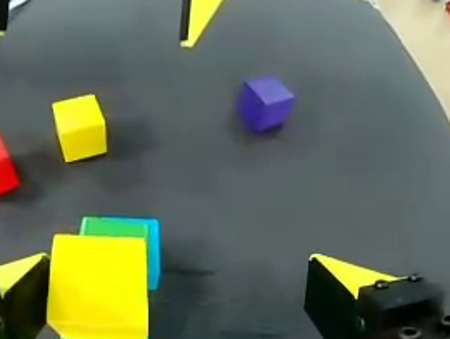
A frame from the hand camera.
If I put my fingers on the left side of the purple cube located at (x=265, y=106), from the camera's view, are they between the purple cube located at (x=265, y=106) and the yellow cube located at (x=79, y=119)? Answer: Yes.
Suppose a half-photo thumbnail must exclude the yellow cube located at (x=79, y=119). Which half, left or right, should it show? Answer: Right.
